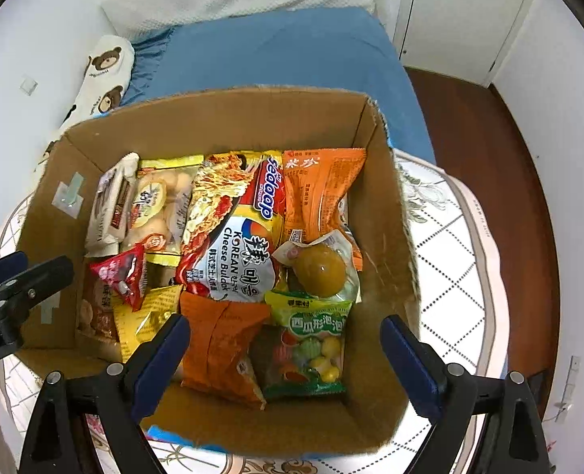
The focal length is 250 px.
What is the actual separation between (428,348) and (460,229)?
0.24 meters

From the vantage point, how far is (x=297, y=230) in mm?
206

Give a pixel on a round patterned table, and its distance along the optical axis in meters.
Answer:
[459,264], 0.230 meters

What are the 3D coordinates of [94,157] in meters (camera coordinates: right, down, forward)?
(-0.243, -0.103, 0.226)

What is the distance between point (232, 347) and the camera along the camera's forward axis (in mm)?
161

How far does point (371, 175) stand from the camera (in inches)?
7.30

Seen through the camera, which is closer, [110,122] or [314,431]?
[314,431]

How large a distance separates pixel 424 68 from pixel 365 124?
5.944ft

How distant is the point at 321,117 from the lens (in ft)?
0.65

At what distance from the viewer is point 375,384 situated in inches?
5.44

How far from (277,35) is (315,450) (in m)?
1.22

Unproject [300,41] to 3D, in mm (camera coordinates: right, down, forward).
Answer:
(41, -799, 784)

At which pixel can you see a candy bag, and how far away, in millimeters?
(309, 348), 177 millimeters

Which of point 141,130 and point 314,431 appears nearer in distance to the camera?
point 314,431

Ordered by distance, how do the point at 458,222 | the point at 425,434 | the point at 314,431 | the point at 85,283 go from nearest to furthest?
the point at 314,431
the point at 425,434
the point at 85,283
the point at 458,222

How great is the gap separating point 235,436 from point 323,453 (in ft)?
0.16

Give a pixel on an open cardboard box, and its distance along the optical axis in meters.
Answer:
(205, 123), 0.204 meters

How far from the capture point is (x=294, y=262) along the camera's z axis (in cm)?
20.0

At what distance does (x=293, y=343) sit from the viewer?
0.585 feet

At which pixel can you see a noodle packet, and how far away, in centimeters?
(229, 232), 19.9 centimeters

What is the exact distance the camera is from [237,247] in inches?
7.71
